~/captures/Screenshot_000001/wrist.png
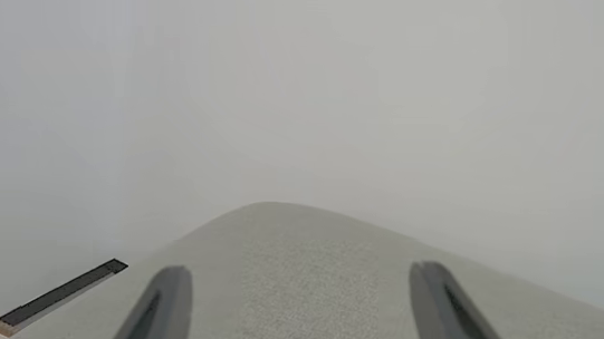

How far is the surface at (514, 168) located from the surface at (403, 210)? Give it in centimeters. 13.7 centimeters
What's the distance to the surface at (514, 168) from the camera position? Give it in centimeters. 61.1 centimeters
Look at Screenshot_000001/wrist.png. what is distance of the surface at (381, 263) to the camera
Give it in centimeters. 42.2 centimeters
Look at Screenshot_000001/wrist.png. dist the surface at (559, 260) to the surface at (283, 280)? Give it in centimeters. 39.7 centimeters
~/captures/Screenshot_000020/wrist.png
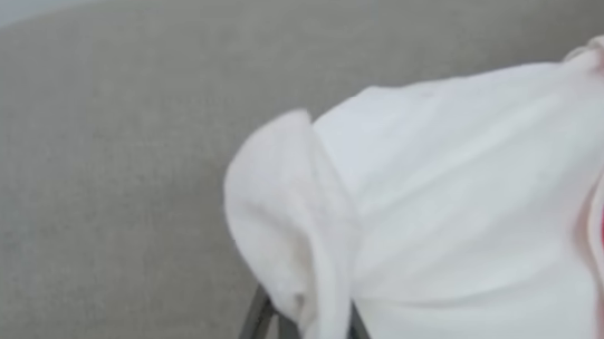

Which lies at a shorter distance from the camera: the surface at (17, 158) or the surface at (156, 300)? the surface at (156, 300)
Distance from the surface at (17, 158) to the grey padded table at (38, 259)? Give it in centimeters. 6.9 centimeters
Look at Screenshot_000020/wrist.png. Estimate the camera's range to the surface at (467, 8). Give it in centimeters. 33.6 centimeters
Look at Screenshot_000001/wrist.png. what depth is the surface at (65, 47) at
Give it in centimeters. 74.6 centimeters
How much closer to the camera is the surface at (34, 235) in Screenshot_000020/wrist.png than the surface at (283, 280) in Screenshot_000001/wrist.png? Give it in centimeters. 8.5 centimeters
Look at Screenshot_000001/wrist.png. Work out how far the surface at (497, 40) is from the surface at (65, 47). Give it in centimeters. 55.2 centimeters
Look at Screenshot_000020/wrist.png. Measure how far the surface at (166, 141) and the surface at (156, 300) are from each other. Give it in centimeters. 9.3 centimeters
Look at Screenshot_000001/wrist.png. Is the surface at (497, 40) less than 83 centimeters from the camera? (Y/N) Y
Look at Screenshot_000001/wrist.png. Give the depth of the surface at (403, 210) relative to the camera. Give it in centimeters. 67.1 centimeters
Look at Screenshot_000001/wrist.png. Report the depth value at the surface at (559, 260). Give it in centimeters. 62.7 centimeters
